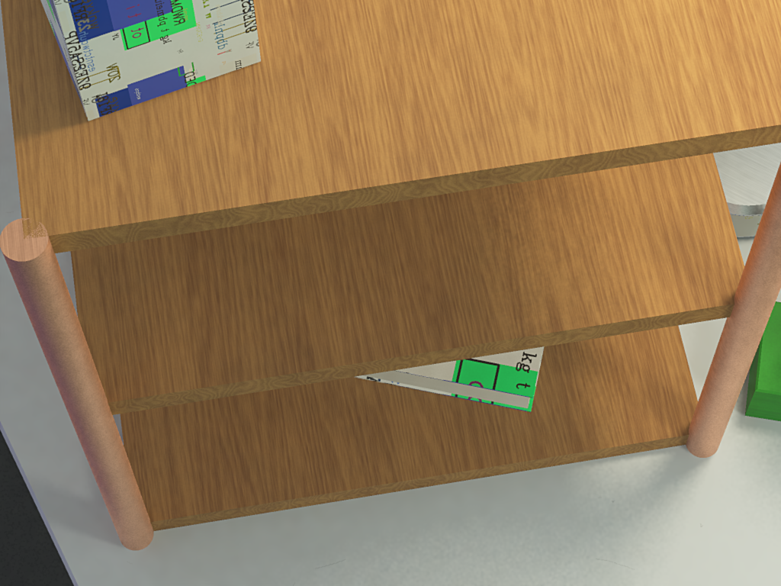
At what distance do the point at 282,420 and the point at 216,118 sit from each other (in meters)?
0.330

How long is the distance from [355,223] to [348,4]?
16.5 cm

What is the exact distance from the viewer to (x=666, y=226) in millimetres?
932

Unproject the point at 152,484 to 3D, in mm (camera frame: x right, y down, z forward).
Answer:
(-128, 103, 1052)

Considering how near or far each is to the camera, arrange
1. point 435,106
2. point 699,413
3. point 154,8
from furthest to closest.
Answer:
point 699,413 > point 435,106 > point 154,8

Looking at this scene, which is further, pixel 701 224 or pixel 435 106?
pixel 701 224

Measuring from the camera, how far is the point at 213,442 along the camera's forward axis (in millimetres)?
1062

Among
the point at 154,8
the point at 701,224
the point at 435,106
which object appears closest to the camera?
the point at 154,8

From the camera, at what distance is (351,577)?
41.09 inches

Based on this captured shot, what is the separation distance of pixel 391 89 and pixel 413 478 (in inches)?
13.07

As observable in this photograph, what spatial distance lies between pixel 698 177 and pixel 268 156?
0.880 feet

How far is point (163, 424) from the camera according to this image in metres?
1.067

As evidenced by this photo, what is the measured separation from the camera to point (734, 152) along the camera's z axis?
1.116 meters

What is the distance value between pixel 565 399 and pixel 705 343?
0.092 metres

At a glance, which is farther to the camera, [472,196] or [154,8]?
[472,196]

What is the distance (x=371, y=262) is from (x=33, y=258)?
222mm

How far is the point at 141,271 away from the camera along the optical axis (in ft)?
3.031

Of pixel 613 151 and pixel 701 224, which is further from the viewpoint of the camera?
pixel 701 224

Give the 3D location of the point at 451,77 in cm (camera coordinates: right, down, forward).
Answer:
(2.4, -8.6, 77.6)

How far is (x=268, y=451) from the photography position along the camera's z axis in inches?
41.72

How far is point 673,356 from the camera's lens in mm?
1082

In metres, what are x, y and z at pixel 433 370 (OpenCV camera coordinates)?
(0.023, 0.042, 1.057)

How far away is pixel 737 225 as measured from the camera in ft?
3.656
